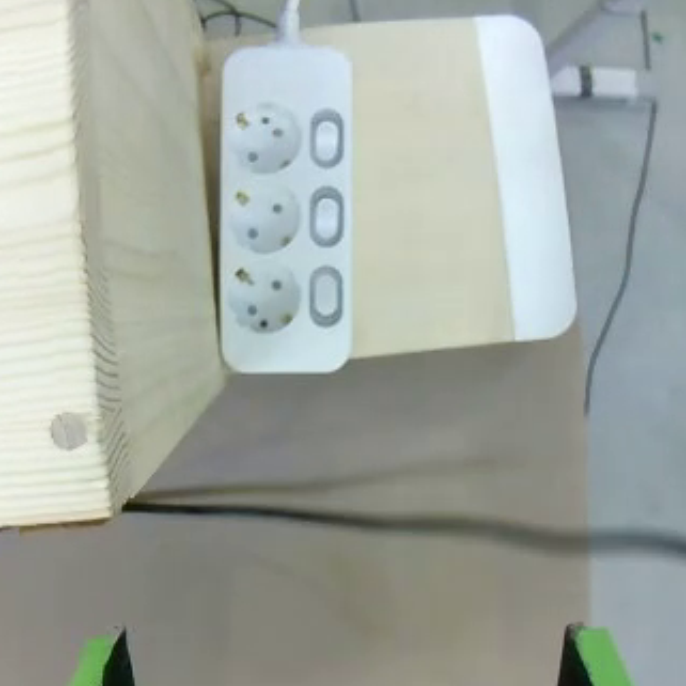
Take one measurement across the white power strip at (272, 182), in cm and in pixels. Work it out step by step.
Actual size ≈ 6.8 cm
Endpoints: (221, 182), (351, 182)
Size in the image = 351 − 221 = 130 px
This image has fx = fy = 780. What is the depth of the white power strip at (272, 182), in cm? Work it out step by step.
Depth = focal length × actual size ÷ size in the image = 780 × 6.8 ÷ 130 = 40.8 cm
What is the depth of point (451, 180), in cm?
42.6
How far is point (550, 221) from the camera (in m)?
0.432
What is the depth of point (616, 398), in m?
1.442
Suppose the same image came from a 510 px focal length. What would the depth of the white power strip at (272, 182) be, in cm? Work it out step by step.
Depth = focal length × actual size ÷ size in the image = 510 × 6.8 ÷ 130 = 26.7 cm
